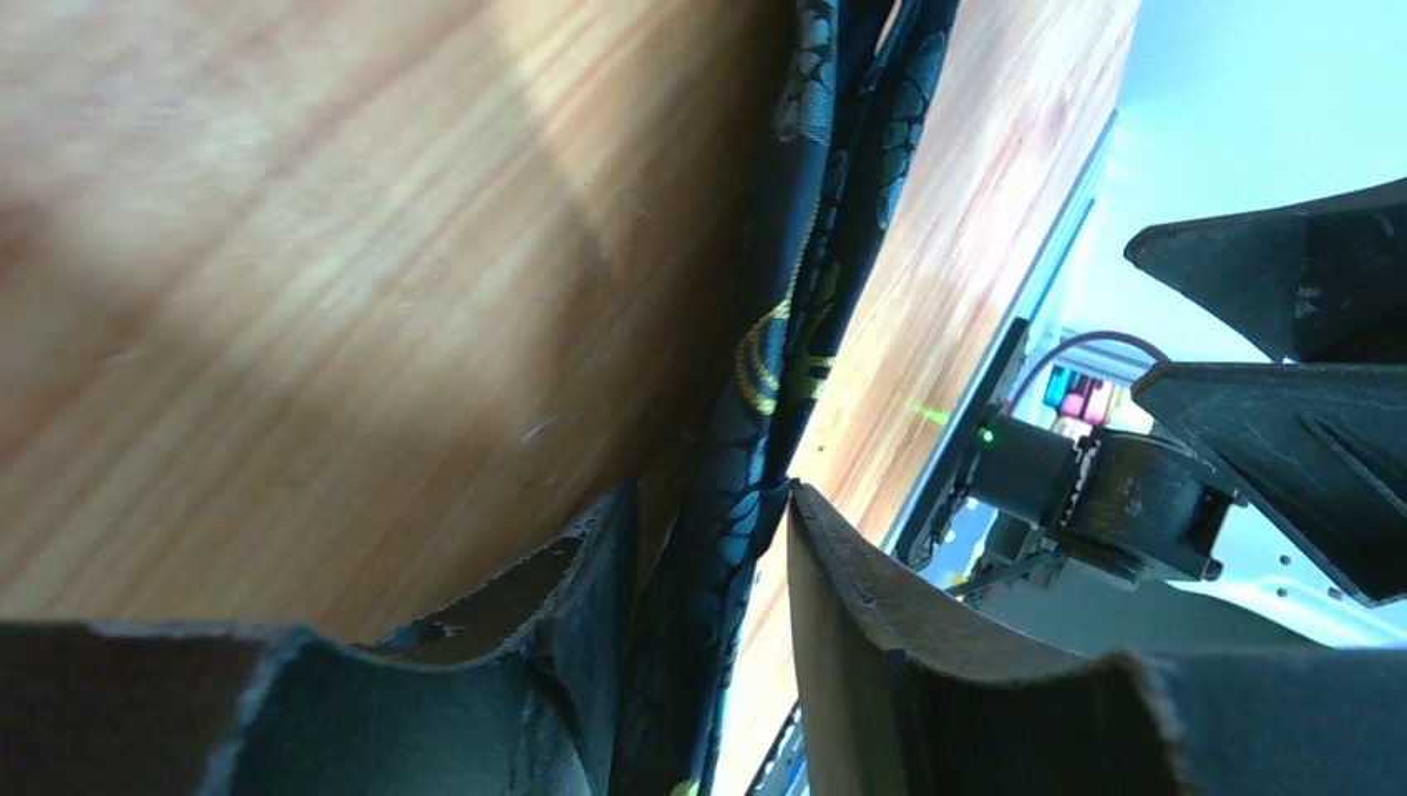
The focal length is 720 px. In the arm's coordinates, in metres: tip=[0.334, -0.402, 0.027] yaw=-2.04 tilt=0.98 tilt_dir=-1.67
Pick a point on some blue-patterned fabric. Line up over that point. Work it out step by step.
Blue-patterned fabric: at (740, 476)
Spot straight below the gripper: (709, 488)
Error right in the picture ≈ 0.000 m
Error up in the picture ≈ 0.008 m
Picture right, in the arm's axes = (cos(yaw), sin(yaw)) = (cos(-2.04), sin(-2.04)) = (-0.452, -0.892)
Picture up, in the arm's axes = (-sin(yaw), cos(yaw)) = (0.892, -0.452)
Move = error right · picture right + error up · picture up = 0.000 · (-0.452, -0.892) + 0.008 · (0.892, -0.452) = (0.007, -0.004) m
Target = tip + move = (0.334, -0.402) + (0.007, -0.004) = (0.341, -0.406) m
Length of the move = √(0.007² + (-0.004)²) = 0.008 m
Lined up before moving (within 0.02 m)? 0.008 < 0.02, so yes
